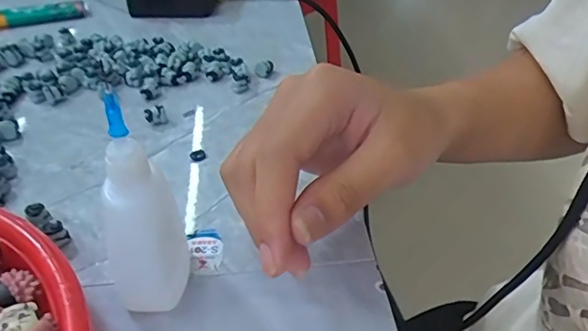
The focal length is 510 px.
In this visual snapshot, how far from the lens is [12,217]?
0.781 feet

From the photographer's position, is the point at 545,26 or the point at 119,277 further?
the point at 545,26

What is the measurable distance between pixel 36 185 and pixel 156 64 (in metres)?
0.14

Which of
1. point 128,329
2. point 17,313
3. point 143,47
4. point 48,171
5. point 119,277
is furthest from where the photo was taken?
point 143,47

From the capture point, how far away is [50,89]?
0.36 meters

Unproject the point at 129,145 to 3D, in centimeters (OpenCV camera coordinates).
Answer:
(-6.0, -0.7, 18.8)

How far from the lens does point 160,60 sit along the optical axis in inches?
15.48

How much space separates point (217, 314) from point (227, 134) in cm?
14.0

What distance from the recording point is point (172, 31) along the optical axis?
449mm

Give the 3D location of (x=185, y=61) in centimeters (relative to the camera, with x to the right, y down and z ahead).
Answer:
(-8.4, -8.1, 39.7)

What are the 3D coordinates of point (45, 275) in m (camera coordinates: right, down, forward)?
(-0.103, 0.046, 0.212)

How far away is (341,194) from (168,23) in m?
0.32

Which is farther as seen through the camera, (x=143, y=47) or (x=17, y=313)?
(x=143, y=47)

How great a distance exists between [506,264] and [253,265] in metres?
0.31

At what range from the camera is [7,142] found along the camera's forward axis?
32.0 cm

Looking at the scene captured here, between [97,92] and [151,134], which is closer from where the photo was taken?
[151,134]

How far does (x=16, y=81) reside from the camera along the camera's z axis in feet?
1.21

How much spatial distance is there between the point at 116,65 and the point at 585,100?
1.056 feet

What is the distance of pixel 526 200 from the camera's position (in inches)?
18.11

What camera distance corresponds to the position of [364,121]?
20.8 centimetres

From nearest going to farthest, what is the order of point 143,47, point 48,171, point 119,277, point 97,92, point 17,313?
point 17,313 → point 119,277 → point 48,171 → point 97,92 → point 143,47

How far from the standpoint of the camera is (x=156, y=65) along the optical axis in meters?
0.39

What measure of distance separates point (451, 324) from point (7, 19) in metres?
0.47
